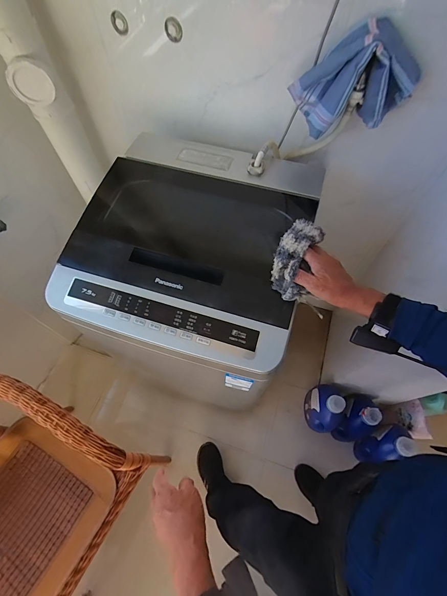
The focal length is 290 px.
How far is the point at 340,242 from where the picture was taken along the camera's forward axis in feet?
3.56

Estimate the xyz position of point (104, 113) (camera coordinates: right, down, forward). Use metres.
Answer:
(-0.401, -0.619, 0.959)

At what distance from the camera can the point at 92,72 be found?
2.797 ft

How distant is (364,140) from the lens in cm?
73.2

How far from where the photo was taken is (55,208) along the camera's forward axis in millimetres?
1157

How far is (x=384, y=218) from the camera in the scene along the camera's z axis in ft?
3.18

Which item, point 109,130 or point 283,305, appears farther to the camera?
point 109,130

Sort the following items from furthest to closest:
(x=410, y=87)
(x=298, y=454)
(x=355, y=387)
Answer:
(x=298, y=454) > (x=355, y=387) > (x=410, y=87)

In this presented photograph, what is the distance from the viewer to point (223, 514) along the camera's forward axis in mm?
957

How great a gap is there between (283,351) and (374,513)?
0.902 ft

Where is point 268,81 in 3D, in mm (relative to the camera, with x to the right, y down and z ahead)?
(126, -604, 795)

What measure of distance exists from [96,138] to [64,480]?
114.8 centimetres

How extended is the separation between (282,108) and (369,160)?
0.29 metres

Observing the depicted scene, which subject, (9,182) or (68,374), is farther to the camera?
(68,374)

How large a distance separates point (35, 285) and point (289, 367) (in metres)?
1.19

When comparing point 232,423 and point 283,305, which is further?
point 232,423

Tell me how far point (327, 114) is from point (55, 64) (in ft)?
2.70

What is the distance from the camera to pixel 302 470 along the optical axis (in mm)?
1191

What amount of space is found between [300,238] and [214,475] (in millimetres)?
995

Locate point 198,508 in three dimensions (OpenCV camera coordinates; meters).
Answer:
(-0.039, 0.332, 0.451)

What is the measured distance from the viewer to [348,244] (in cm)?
108.6

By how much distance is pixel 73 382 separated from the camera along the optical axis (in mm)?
1316

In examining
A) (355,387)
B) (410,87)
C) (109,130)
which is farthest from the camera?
(355,387)
